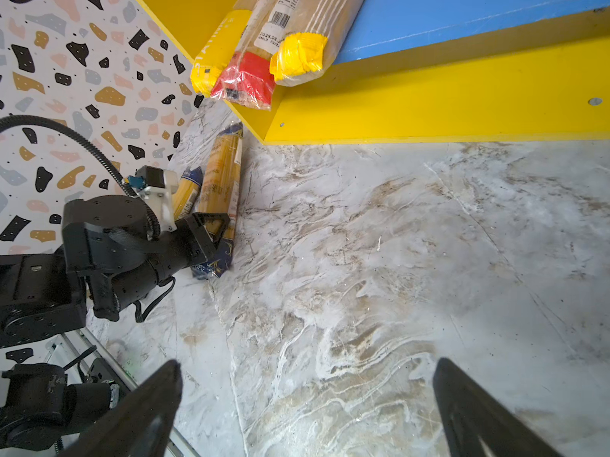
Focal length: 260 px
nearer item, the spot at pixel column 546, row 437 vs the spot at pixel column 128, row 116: The spot at pixel column 546, row 437
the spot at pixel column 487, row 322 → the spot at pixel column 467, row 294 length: 27 millimetres
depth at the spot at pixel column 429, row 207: 311 millimetres
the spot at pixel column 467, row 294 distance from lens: 258 millimetres
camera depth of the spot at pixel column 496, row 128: 298 millimetres
